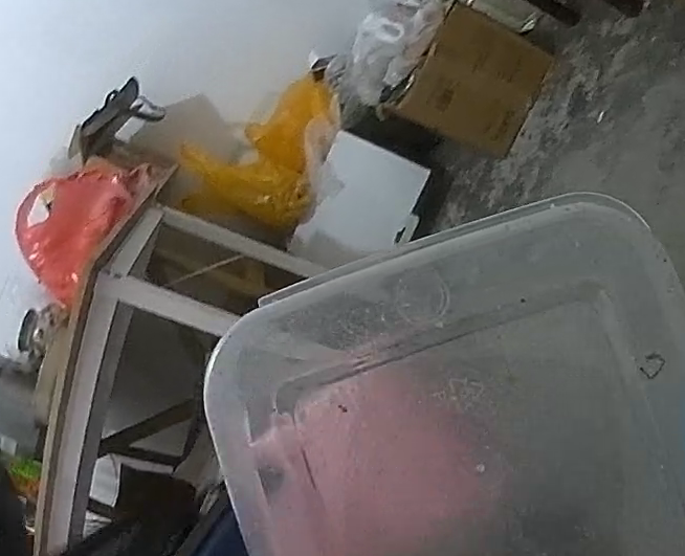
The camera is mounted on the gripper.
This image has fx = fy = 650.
**Question:** how far away is point (140, 121) from point (95, 484)
(in m)
**Answer:** About 1.19 m.

**Question:** Please estimate how far point (161, 63) lies from point (324, 372). (in m)
**Answer:** About 2.16 m.

**Question:** Which has the lower depth value, point (324, 372) or point (140, 121)?
**Answer:** Point (324, 372).

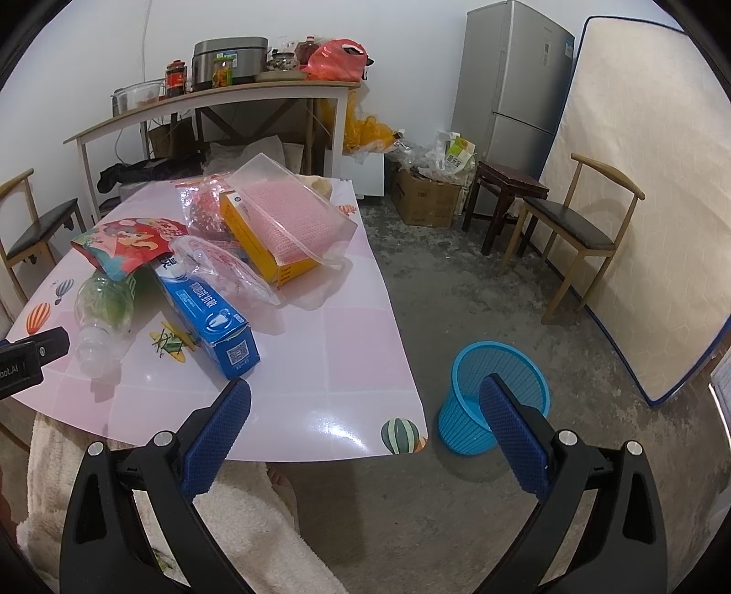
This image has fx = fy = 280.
**Question:** how far away is point (364, 352) from point (531, 508)
(in m)
**Answer:** About 0.69 m.

**Question:** Please estimate how far point (599, 262) lies from point (443, 230). (in m)
**Answer:** About 0.90 m.

**Question:** Which has the lower depth value, point (491, 182) or point (224, 417)?
**Answer:** Point (224, 417).

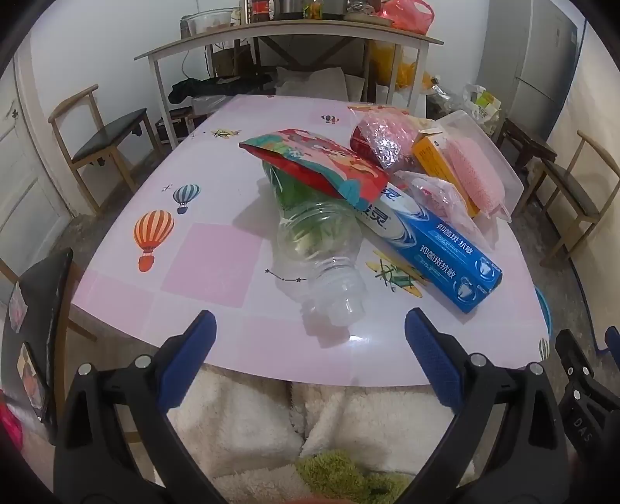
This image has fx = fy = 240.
**Question:** how far away is point (403, 134) from point (245, 185)
(in m)
**Answer:** About 0.22 m.

**Question:** Please estimate how far point (380, 401) lies from point (464, 162). (in m)
**Answer:** About 0.27 m.

**Question:** Which has the lower depth value, point (299, 327) or point (263, 116)?
**Answer:** Point (299, 327).

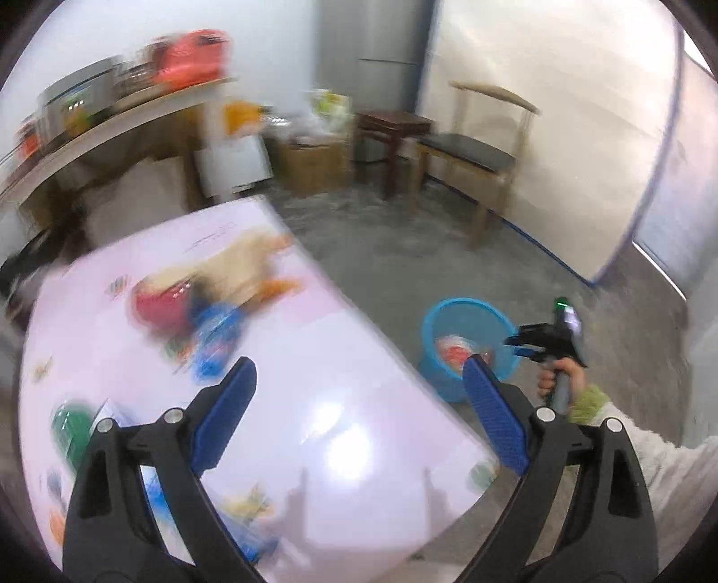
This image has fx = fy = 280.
**Question:** how far away is point (238, 73) from point (171, 273)
(in m)
**Answer:** About 1.89 m.

**Question:** Please estimate how far point (493, 141) lies from point (268, 92). (in m)
**Answer:** About 1.55 m.

**Question:** Which has the lower depth value, point (329, 441) or point (171, 273)?
**Answer:** Point (329, 441).

